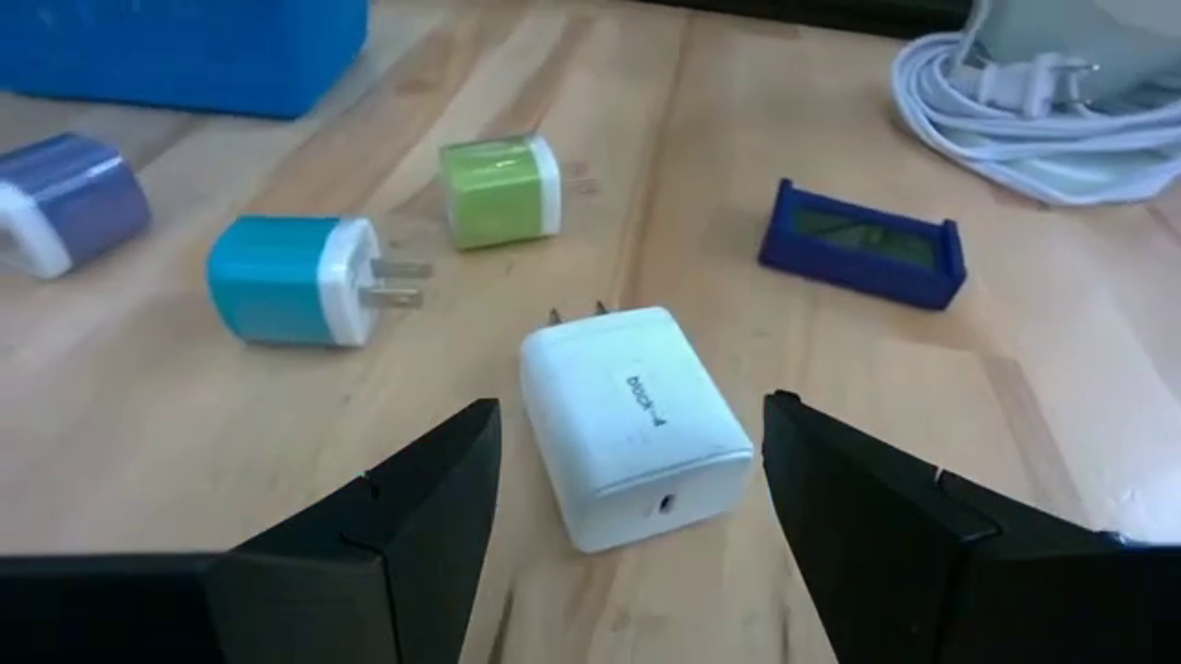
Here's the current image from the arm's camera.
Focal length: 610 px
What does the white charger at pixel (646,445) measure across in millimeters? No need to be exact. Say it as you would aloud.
forty millimetres

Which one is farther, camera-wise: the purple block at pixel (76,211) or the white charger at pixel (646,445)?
the purple block

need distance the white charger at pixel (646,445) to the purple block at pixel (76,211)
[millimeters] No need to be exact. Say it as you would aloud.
one hundred seventy-five millimetres

